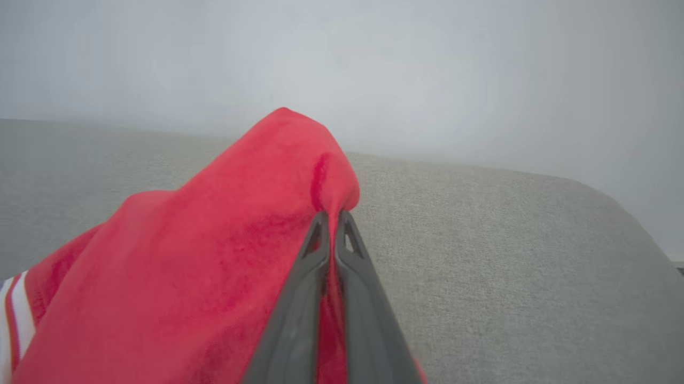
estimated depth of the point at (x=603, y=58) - 33 centimeters
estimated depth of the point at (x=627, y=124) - 38 centimeters
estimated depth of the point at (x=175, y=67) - 40 centimeters
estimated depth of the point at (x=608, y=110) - 37 centimeters
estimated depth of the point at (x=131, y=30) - 37 centimeters
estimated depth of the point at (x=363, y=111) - 42 centimeters
